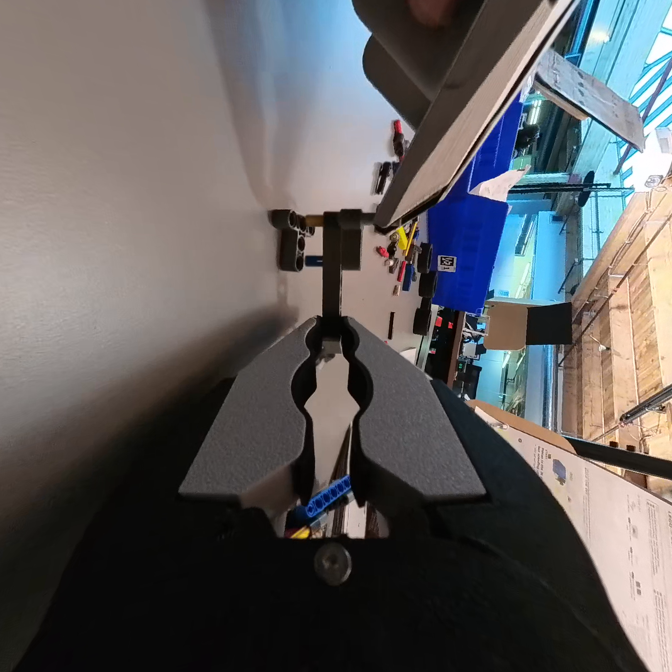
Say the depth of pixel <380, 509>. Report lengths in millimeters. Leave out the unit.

75

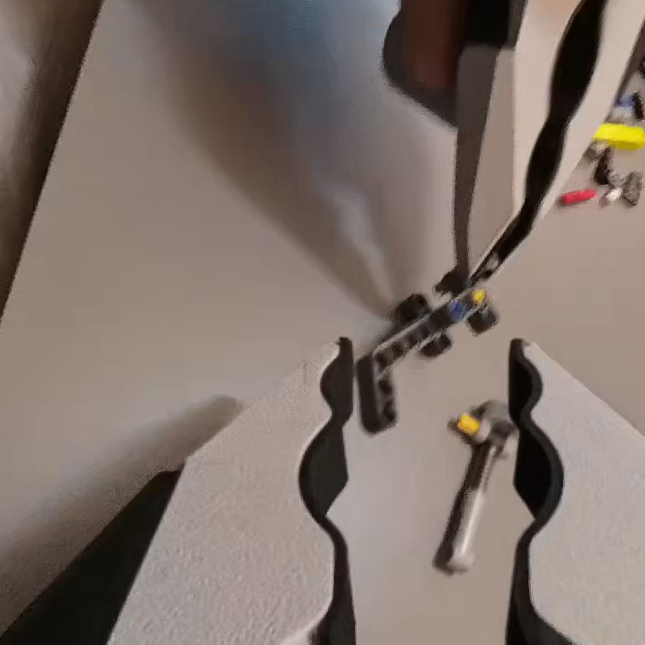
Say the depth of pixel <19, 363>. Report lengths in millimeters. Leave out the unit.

165

